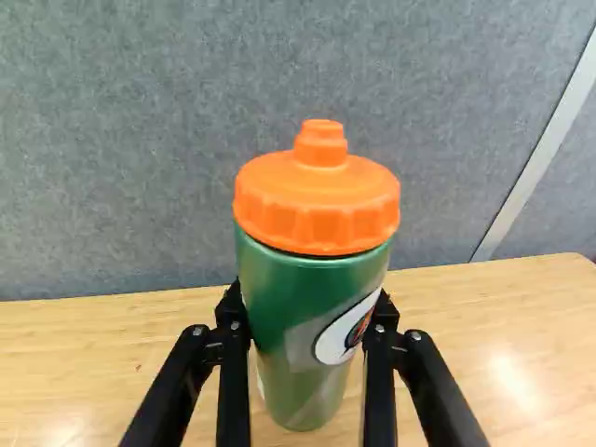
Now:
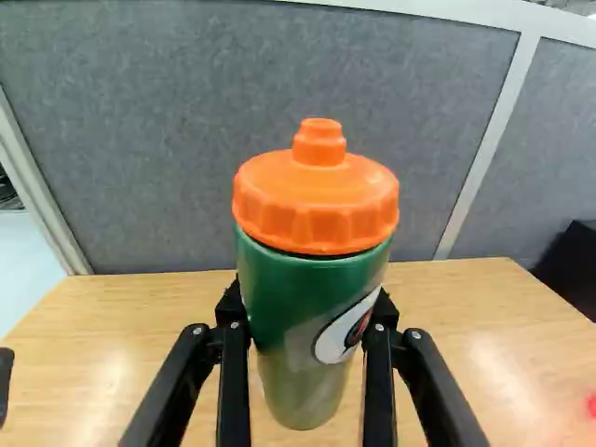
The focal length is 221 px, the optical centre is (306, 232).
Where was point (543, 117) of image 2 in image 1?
out of view
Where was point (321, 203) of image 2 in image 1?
moved
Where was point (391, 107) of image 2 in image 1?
out of view
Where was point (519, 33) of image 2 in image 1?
out of view
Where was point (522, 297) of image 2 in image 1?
out of view
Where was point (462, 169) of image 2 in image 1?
[545, 105]
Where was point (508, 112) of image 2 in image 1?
out of view
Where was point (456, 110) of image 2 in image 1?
out of view
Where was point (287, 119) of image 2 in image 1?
out of view
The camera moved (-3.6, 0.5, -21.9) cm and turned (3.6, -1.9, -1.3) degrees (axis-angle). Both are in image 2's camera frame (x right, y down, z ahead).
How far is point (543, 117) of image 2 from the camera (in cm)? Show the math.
Match in image 1: out of view, so can't triangulate
Depth: about 42.6 cm
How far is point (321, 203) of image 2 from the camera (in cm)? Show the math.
Match in image 1: it moved, so can't triangulate
Depth: about 6.6 cm
